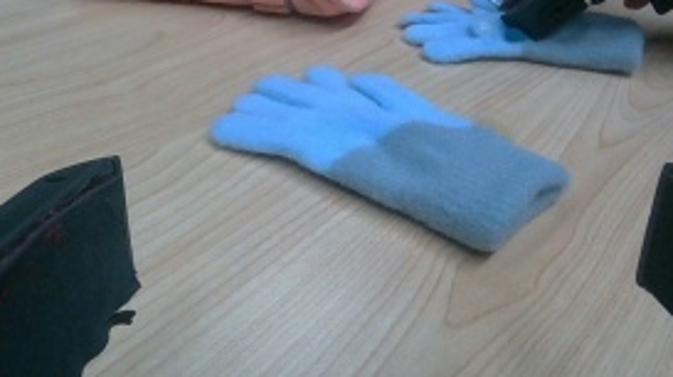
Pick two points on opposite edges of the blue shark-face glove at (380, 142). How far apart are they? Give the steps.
Actual size ≈ 13.1 cm
Edges: (252, 90), (544, 209)
Size in pixels = sqrt((544 - 252)^2 + (209 - 90)^2) = 315 px
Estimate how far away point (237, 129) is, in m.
0.214
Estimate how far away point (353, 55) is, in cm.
29.0
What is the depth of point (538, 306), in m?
0.159
